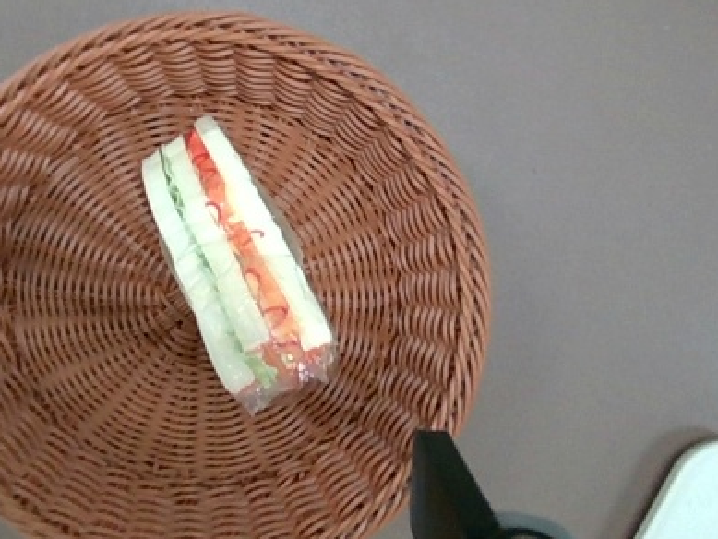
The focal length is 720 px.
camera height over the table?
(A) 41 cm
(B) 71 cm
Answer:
(A) 41 cm
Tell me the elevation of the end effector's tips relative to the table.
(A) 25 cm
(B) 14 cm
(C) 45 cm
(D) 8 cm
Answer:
(A) 25 cm
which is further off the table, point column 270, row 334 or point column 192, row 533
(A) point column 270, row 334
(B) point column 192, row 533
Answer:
(A) point column 270, row 334
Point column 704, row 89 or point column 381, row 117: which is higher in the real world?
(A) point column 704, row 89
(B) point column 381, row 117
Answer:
(B) point column 381, row 117
